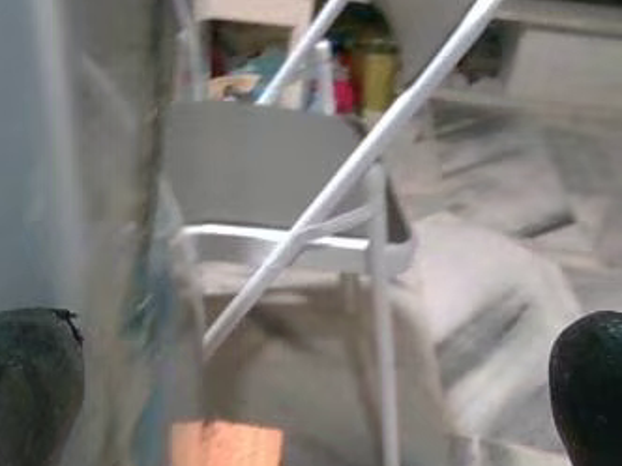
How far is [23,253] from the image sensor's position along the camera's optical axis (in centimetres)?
10.7

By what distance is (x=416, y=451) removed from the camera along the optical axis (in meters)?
1.059

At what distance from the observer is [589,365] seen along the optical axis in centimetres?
9.4

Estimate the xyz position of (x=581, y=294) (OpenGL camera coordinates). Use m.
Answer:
(0.510, -0.119, -1.468)

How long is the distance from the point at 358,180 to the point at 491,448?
516 mm

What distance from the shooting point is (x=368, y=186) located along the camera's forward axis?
0.779 m

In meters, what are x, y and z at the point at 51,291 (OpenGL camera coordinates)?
(-0.038, -0.008, -0.109)

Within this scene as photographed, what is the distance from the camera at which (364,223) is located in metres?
0.819

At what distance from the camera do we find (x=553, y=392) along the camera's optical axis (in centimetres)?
10.4

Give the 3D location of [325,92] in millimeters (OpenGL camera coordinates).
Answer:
(19, 202, -1137)

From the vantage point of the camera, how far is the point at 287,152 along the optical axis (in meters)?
0.966

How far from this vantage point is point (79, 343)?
9.8 centimetres

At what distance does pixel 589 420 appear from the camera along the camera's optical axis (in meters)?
0.093
